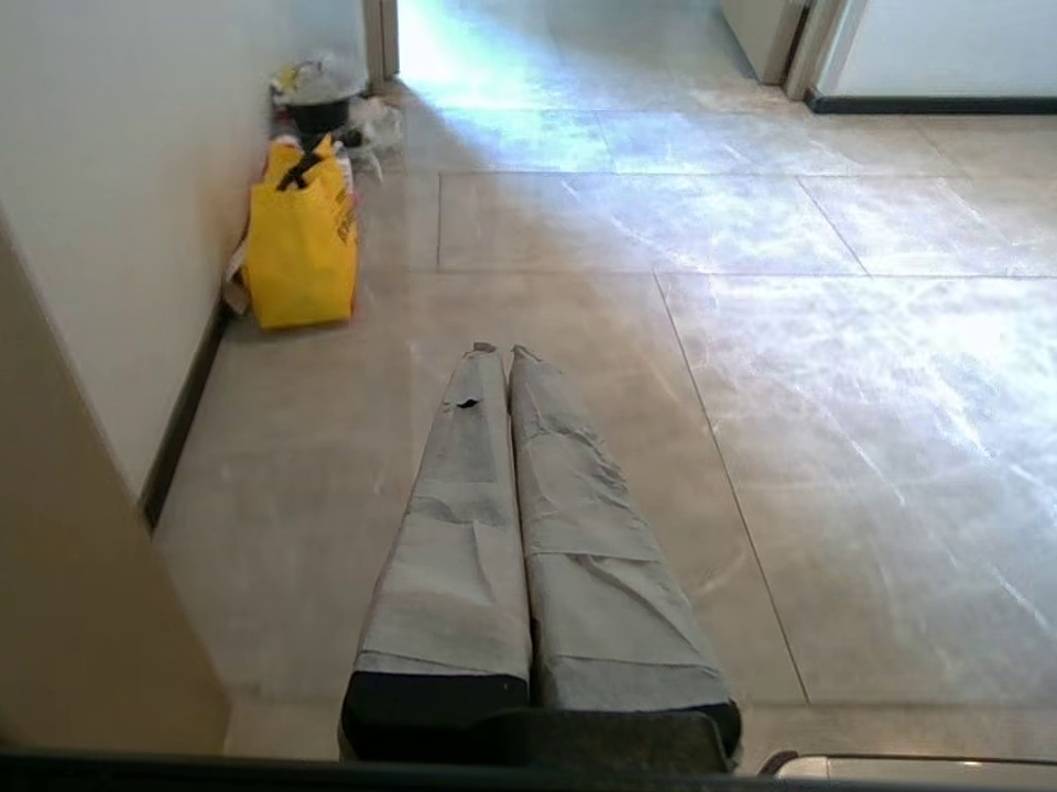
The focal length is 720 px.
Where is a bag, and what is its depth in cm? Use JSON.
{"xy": [301, 249], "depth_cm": 110.2}
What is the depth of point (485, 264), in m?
1.371
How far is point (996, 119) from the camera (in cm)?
189.8
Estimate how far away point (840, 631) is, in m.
0.816
